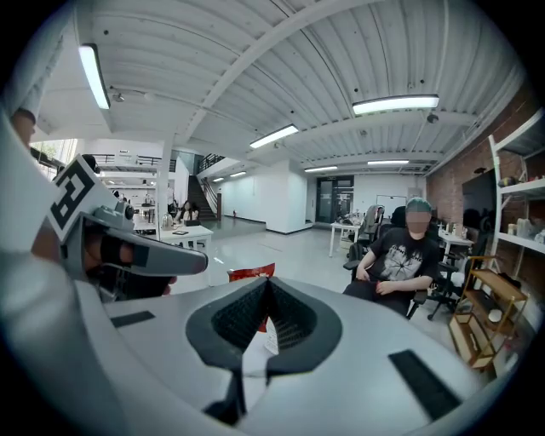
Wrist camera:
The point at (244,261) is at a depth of 236.3 cm.
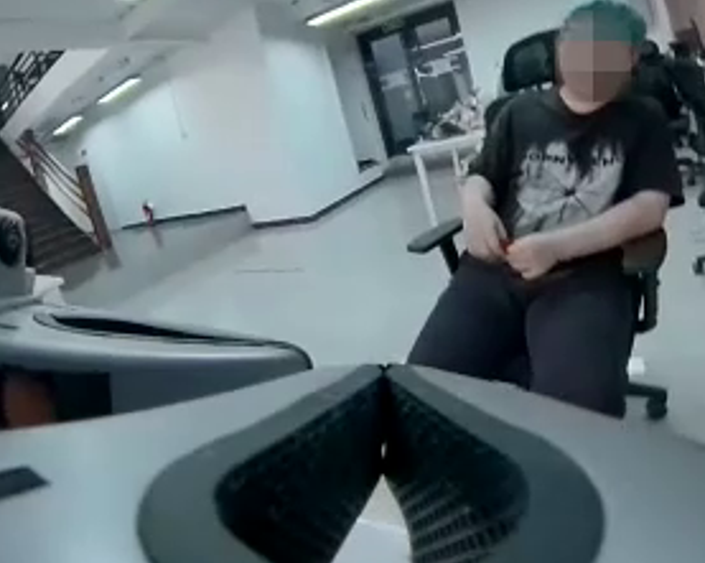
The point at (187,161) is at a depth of 518.0 cm.
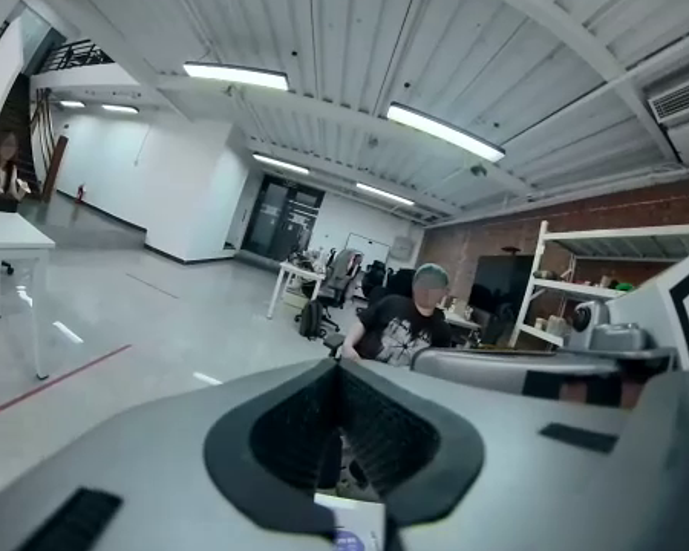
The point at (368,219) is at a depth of 466.2 cm.
